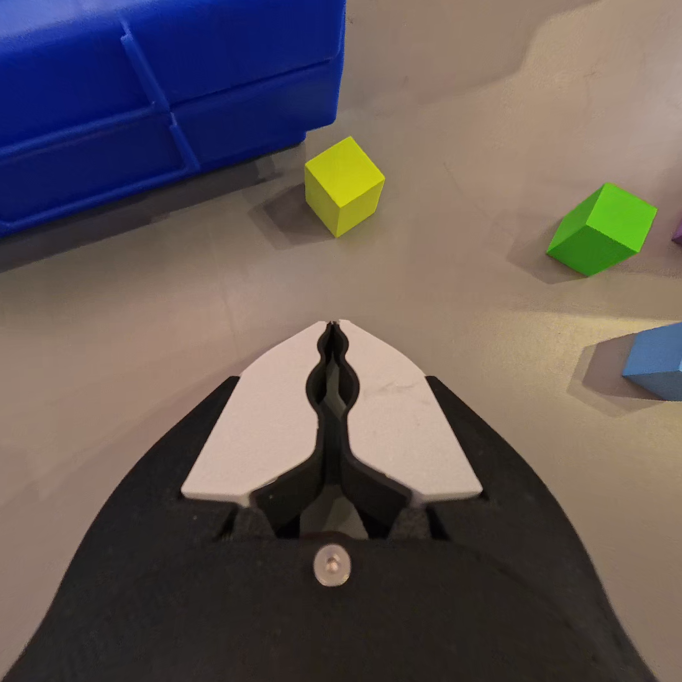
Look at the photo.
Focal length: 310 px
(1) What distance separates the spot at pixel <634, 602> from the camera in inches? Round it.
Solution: 5 inches.
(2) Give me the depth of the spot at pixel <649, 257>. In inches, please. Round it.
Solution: 7 inches.
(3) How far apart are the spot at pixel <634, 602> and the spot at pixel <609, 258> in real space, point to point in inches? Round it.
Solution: 6 inches.
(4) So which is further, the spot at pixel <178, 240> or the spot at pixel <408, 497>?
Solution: The spot at pixel <178, 240>.
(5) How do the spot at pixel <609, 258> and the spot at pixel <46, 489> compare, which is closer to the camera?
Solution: The spot at pixel <46, 489>.
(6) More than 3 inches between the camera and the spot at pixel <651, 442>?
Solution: Yes.
